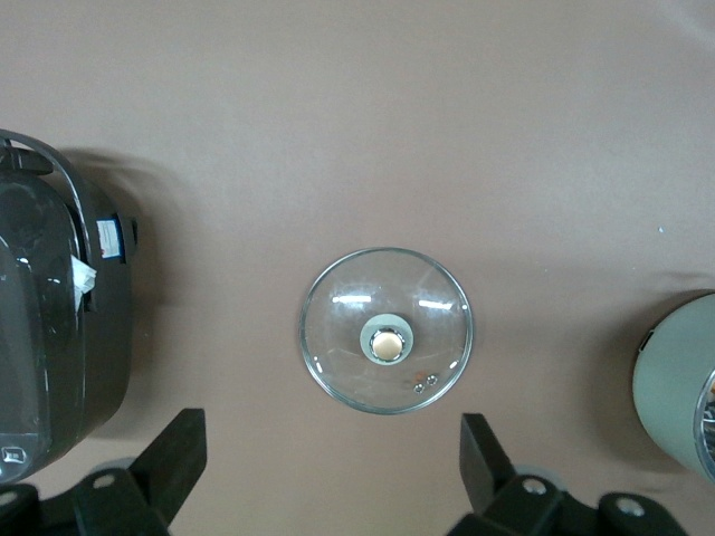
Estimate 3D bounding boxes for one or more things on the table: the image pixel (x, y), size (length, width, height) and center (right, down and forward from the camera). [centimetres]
clear glass lid: [383, 331], [23.5, 23.1, 5.3], [3.9, 9.4, 58.0] cm

